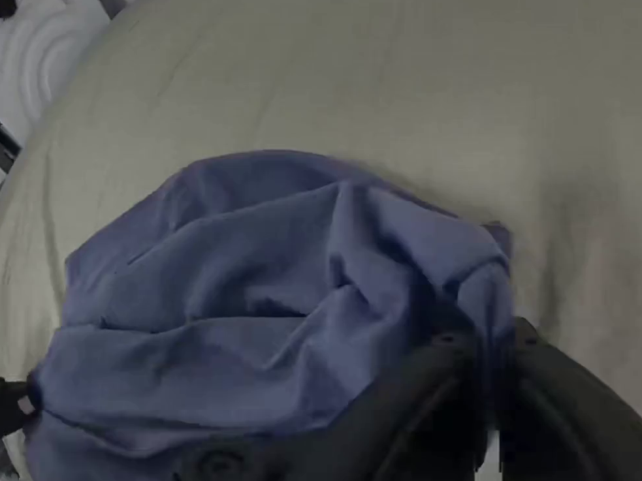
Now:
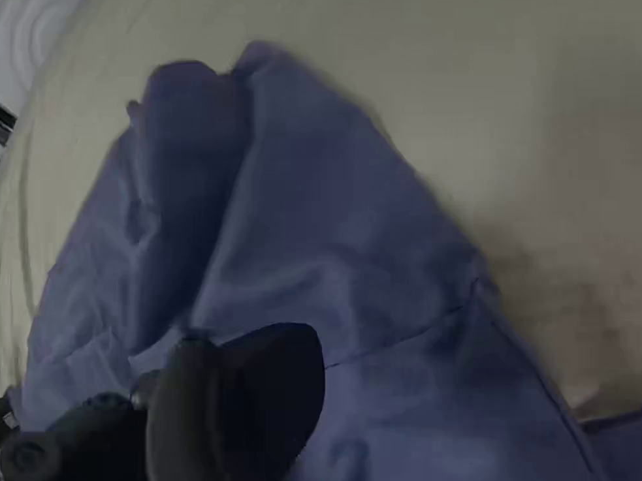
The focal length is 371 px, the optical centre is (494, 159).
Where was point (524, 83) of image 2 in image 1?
[607, 113]
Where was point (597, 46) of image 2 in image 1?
out of view
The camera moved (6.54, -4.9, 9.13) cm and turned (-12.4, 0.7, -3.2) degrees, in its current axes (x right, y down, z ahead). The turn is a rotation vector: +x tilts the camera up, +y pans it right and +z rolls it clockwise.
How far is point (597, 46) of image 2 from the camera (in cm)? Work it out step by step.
Same point in image 1: out of view, so can't triangulate
Depth ~ 14.4 cm
